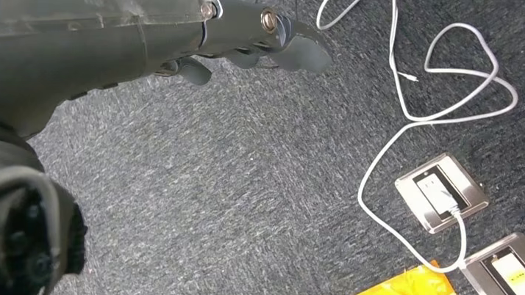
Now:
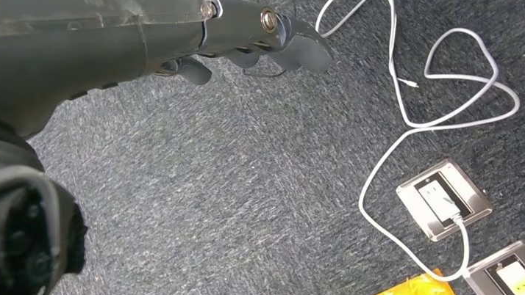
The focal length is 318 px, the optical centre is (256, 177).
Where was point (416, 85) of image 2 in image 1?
[416, 79]
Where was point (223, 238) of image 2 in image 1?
[220, 230]
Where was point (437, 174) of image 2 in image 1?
[436, 167]
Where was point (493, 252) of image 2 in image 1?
[488, 244]
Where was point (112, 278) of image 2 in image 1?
[106, 270]
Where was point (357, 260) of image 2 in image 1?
[356, 251]
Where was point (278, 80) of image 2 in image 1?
[277, 71]
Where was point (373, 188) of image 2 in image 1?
[372, 180]
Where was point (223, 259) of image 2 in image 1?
[220, 251]
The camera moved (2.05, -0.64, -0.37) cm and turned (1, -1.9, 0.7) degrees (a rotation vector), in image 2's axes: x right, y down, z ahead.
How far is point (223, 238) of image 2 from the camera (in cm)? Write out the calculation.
In image 1: (220, 230)
Lens distortion: small
Without the rotation = (220, 230) rotated by (-1, 1.9, -0.7) degrees = (231, 236)
Disparity in x = 231 − 223 = 8 px, too small to triangulate
Depth ≈ 72.6 cm
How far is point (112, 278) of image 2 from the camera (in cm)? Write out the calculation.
In image 1: (106, 270)
Lens distortion: small
Without the rotation = (106, 270) rotated by (-1, 1.9, -0.7) degrees = (119, 276)
Disparity in x = 119 − 112 = 7 px, too small to triangulate
Depth ≈ 81.8 cm
